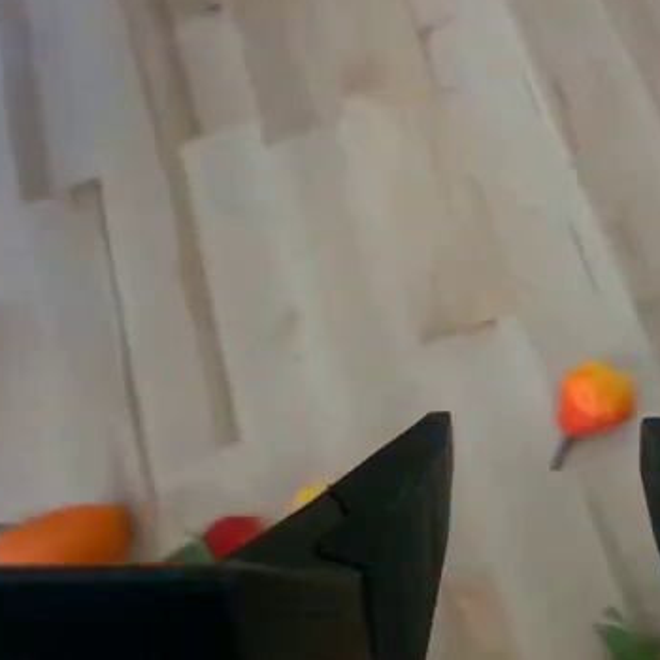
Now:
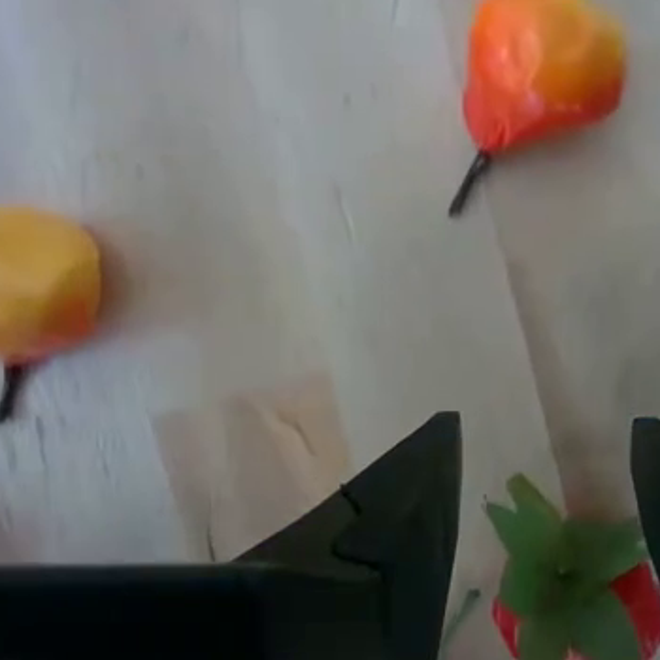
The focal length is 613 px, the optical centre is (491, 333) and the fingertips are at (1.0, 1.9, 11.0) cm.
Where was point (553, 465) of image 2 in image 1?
[624, 608]
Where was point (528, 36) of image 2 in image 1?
[589, 387]
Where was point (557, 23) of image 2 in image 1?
[601, 382]
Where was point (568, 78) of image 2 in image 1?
[609, 405]
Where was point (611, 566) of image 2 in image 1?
out of view
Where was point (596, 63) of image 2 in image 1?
[620, 398]
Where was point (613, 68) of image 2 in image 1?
[628, 399]
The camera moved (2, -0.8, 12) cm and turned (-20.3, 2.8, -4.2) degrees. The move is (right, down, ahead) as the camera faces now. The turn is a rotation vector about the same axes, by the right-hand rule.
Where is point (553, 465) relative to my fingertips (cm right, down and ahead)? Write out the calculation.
Same point in image 1: (624, 608)
Lens distortion: small
With the camera's turn undone = (624, 608) rotated by (20.3, -2.8, 4.2) degrees = (572, 380)
Shift in y = 380 − 465 = -85 px
Pixels from centre = 380 − 333 = 47 px
Depth = (focal length × move down − pixels from centre × move ahead) ÷ shift = (613 × (-0.8) − 47 × 12) ÷ (-85) = (-490.4 − 564) ÷ (-85) = -1054.4 ÷ (-85) = 12.4 cm
Right of the camera = (x − centre x) × depth ÷ focal length = (553 − 491) × 12.4 ÷ 613 = 1.3 cm
Down from the camera = (y − centre y) × depth ÷ focal length = (465 − 333) × 12.4 ÷ 613 = 2.7 cm
From the fingertips = (right, down, depth) − fingertips = (1.3, 2.7, 12.4) − (1.0, 1.9, 11.0) = (0.3, 0.8, 1.4) cm
Would closing now pinch that exact spot? maybe
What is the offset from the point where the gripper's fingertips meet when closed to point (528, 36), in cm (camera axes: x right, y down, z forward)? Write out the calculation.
Same point in image 1: (589, 387)
Lens distortion: small
With the camera's turn undone = (589, 387) rotated by (20.3, -2.8, 4.2) degrees = (565, 172)
Shift in y = 172 − 36 = 136 px
Pixels from centre = 172 − 333 = -161 px
Depth = (focal length × move down − pixels from centre × move ahead) ÷ shift = (613 × (-0.8) − (-161) × 12) ÷ 136 = (-490.4 − (-1932)) ÷ 136 = 1441.6 ÷ 136 = 10.6 cm
Right of the camera = (x − centre x) × depth ÷ focal length = (528 − 491) × 10.6 ÷ 613 = 0.6 cm
Down from the camera = (y − centre y) × depth ÷ focal length = (36 − 333) × 10.6 ÷ 613 = -5.1 cm
From the fingertips = (right, down, depth) − fingertips = (0.6, -5.1, 10.6) − (1.0, 1.9, 11.0) = (-0.4, -7.0, -0.4) cm
Would closing now pinch that exact spot? no
